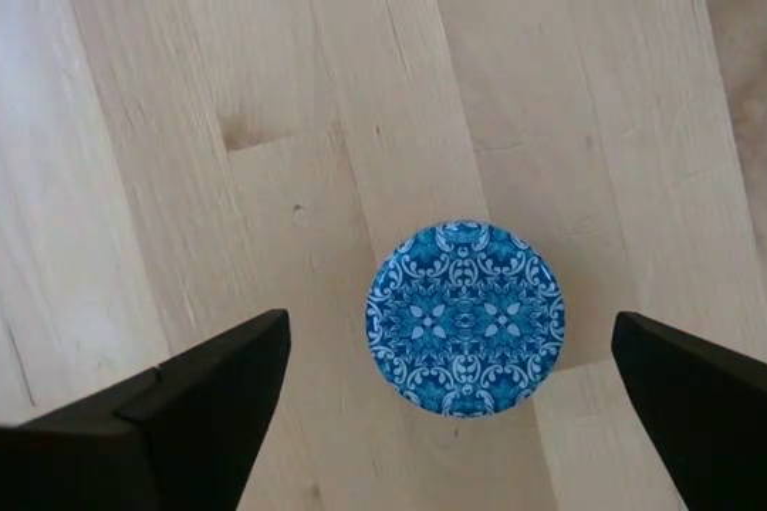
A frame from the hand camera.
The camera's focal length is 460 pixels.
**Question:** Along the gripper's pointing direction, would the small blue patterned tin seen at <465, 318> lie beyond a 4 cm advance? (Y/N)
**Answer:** N

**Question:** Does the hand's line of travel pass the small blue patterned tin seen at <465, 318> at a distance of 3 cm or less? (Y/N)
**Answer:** Y

